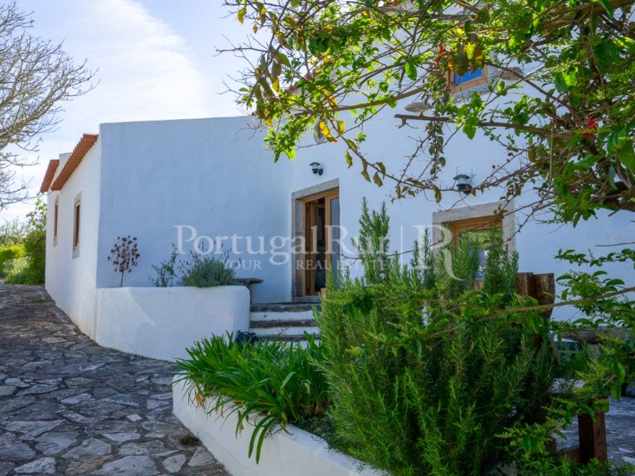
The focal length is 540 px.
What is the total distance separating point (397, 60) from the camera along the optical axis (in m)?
2.42

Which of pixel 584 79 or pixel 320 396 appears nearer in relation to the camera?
pixel 584 79

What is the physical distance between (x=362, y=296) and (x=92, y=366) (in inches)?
259

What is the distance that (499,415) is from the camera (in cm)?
230

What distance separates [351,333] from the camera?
8.42 feet

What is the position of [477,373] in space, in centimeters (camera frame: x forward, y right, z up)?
(238, 71, -60)

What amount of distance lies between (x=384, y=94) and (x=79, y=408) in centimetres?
427

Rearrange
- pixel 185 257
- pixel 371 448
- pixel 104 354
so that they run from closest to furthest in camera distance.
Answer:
pixel 371 448 < pixel 104 354 < pixel 185 257

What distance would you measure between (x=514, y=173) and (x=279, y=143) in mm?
1132

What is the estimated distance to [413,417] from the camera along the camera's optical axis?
2.36 metres

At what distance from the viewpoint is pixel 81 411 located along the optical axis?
5140 mm

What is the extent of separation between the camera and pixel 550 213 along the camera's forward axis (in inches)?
229

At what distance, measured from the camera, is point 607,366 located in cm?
146

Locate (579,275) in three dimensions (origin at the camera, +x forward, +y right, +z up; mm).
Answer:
(1668, 811, -115)

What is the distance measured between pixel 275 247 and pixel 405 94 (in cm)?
778

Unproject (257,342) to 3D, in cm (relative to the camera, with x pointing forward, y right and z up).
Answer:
(475, -52, -93)

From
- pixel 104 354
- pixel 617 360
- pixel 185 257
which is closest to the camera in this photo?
pixel 617 360

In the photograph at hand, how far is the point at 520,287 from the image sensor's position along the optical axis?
2523 millimetres

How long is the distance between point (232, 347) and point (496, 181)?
276cm

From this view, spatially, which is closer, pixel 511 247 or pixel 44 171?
pixel 511 247

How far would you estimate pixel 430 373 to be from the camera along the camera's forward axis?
245 centimetres

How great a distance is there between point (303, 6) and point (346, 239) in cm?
642

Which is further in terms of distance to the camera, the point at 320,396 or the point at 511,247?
the point at 511,247
